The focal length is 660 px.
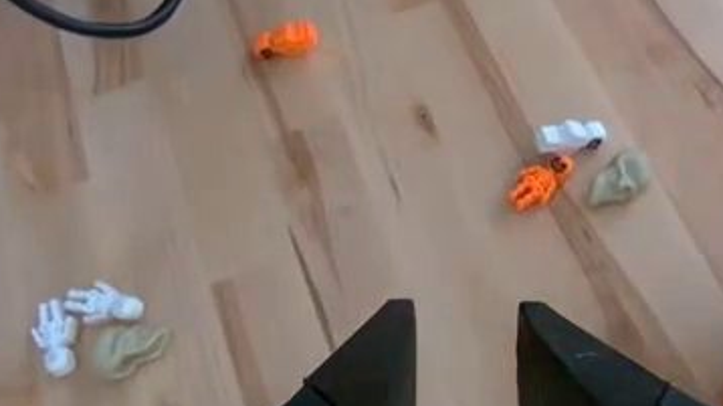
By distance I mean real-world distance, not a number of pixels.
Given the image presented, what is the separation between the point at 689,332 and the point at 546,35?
17.0cm

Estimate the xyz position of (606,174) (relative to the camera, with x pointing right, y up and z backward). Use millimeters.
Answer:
(114, 13, -296)

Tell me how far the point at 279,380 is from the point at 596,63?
225 mm

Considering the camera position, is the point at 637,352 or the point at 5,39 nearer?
the point at 637,352

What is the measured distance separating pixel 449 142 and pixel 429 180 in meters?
0.023

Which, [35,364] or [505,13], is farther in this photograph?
[505,13]

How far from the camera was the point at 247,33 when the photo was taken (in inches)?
14.71

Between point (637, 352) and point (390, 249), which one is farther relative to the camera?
point (390, 249)

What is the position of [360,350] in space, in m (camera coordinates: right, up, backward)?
(0.000, -0.019, -0.083)

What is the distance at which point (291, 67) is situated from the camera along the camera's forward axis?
1.183 ft

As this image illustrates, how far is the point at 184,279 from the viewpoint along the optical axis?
12.59 inches

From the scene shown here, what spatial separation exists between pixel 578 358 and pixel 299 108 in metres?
0.284

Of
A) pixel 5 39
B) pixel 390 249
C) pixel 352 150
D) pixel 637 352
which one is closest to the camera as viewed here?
pixel 637 352

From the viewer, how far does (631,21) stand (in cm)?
34.4

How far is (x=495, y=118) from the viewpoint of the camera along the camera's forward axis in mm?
332

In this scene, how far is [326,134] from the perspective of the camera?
0.341 metres

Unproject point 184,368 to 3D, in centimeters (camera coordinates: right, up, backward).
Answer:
(-8.0, -7.6, -30.3)

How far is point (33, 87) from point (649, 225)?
0.334 meters

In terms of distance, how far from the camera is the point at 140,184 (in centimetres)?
34.4

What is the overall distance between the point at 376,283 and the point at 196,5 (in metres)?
0.198

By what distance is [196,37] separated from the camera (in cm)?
37.7

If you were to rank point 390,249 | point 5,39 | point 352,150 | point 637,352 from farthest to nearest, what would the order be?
point 5,39 → point 352,150 → point 390,249 → point 637,352

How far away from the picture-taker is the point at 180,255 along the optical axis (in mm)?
325
